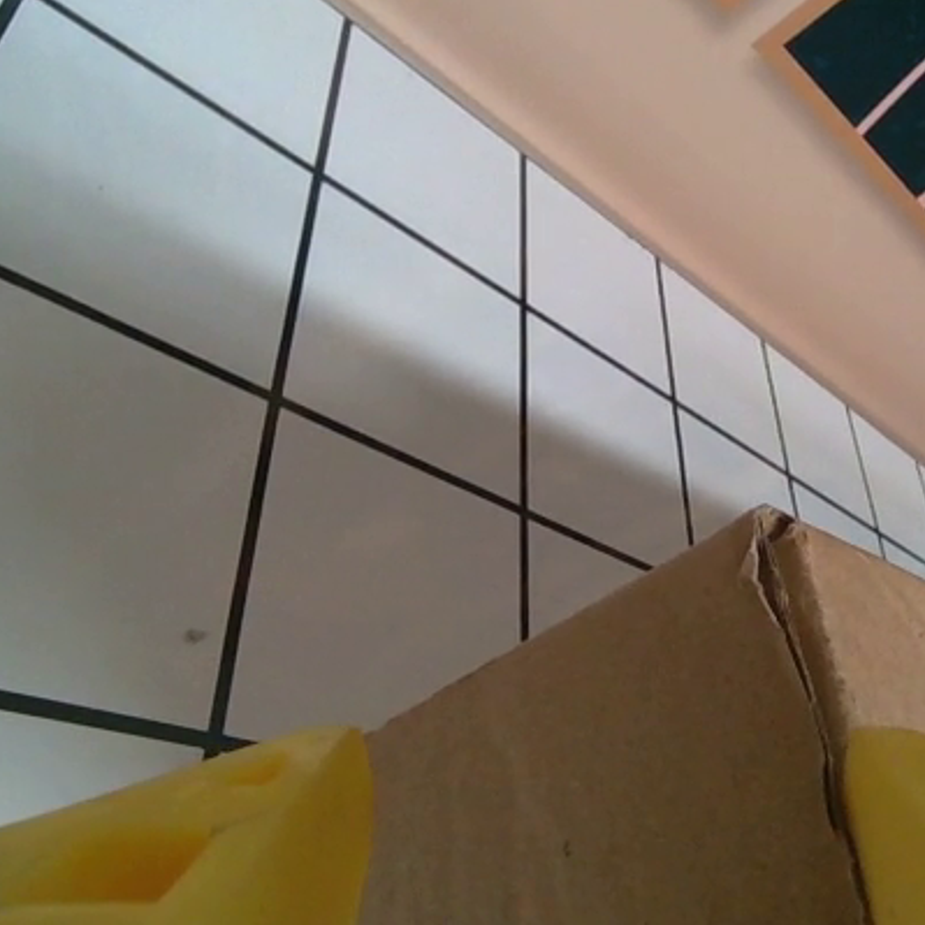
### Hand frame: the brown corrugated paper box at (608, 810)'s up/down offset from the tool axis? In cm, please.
down by 2.0

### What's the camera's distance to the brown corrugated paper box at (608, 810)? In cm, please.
11.4

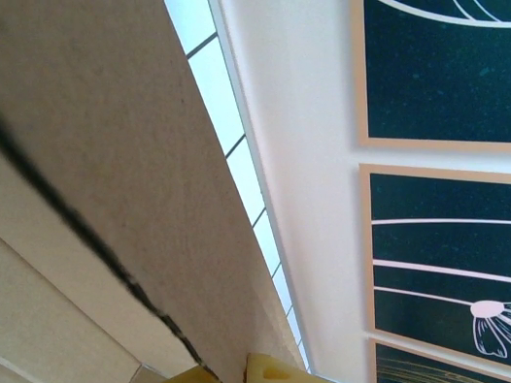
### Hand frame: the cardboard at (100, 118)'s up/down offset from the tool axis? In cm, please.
up by 6.3

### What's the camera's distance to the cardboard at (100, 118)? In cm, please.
5.2

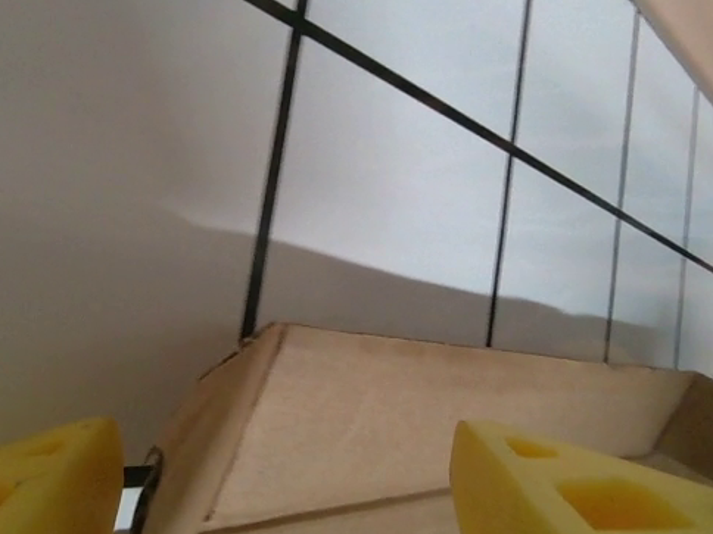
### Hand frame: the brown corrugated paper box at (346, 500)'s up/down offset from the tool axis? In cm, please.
down by 4.4

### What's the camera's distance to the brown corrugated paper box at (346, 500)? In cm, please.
13.6

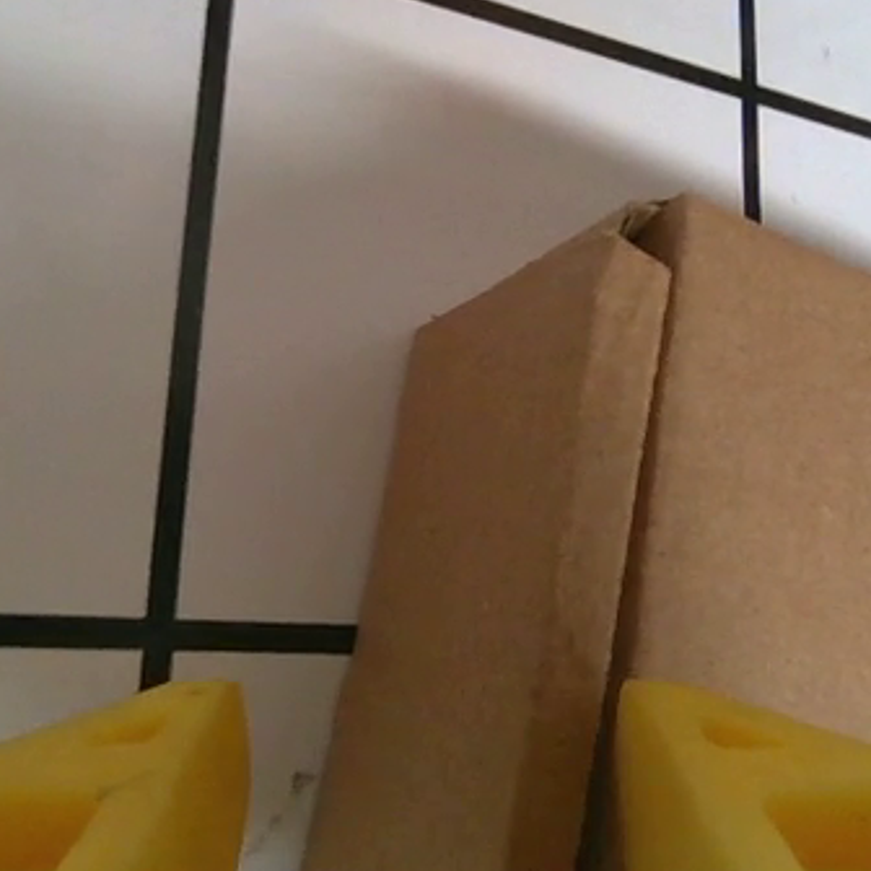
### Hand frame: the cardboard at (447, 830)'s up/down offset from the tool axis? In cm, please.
down by 1.5

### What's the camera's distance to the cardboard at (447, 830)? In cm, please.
10.1

